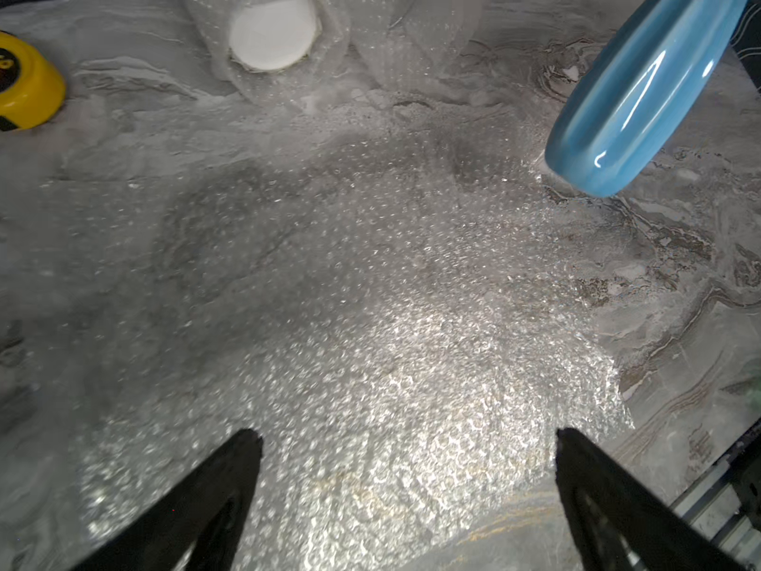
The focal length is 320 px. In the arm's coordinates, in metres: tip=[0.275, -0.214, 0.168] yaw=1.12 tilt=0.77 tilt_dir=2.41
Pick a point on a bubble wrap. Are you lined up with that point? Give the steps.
Bubble wrap: at (356, 297)
Going straight down, the gripper lands at: (361, 399)
Gap right in the picture ≈ -0.007 m
Gap up in the picture ≈ 0.072 m
Picture right, in the arm's axes = (cos(yaw), sin(yaw)) = (cos(1.12), sin(1.12)) = (0.436, 0.900)
Picture up, in the arm's axes = (-sin(yaw), cos(yaw)) = (-0.900, 0.436)
Move = gap right × picture right + gap up × picture up = -0.007 × (0.436, 0.900) + 0.072 × (-0.900, 0.436) = (-0.068, 0.025) m
New position = tip + move = (0.275, -0.214) + (-0.068, 0.025) = (0.207, -0.189) m
Length of the move = √((-0.068)² + 0.025²) = 0.072 m
Lined up (within 0.02 m)? 0.072 ≥ 0.02, so no
